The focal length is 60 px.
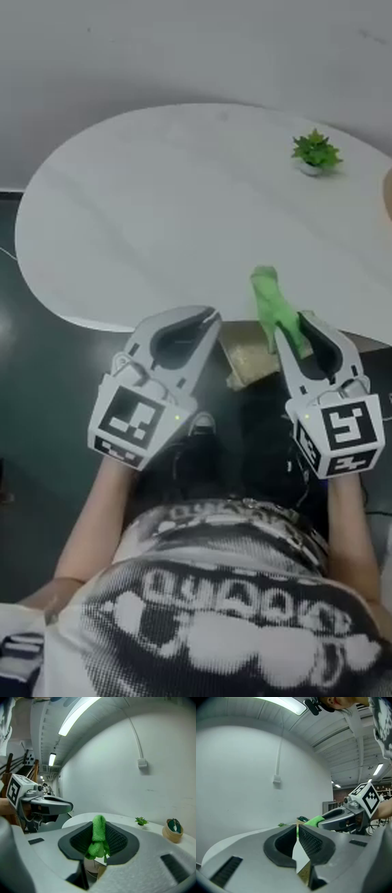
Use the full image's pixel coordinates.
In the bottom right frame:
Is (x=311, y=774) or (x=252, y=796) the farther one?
(x=311, y=774)

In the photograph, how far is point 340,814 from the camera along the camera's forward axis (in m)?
0.130

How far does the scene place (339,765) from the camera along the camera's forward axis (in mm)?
1934

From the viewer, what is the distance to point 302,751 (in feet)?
3.476

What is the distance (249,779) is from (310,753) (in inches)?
56.01

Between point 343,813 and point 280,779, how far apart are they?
0.696m

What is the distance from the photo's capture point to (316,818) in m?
0.159

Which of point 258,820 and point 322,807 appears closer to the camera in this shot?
point 258,820

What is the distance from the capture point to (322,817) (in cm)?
15.9

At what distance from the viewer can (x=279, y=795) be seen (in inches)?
28.21

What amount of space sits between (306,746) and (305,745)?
0.043 meters

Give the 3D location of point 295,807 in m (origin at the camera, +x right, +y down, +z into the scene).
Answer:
(0.019, 0.191, 0.840)

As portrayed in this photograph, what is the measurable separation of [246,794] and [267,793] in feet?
0.750

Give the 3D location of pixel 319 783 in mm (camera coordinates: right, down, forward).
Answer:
(592, -269, 1279)

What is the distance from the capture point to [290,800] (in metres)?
0.806

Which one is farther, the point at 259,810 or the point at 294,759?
the point at 294,759

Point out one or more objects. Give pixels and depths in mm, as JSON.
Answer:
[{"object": "cloth", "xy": [314, 821], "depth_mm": 155}]

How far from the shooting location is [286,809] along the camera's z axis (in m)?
0.757
